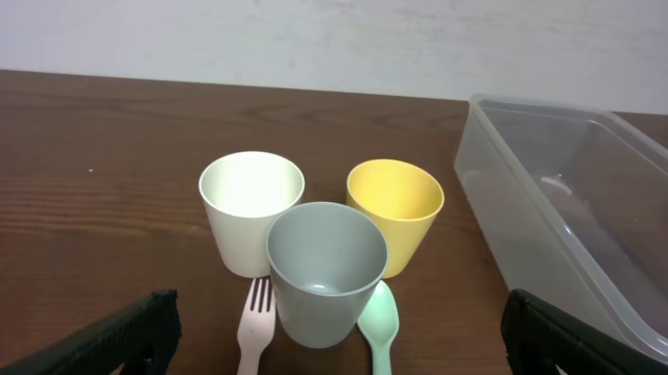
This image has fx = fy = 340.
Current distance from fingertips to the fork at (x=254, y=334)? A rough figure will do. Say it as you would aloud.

Seventeen centimetres

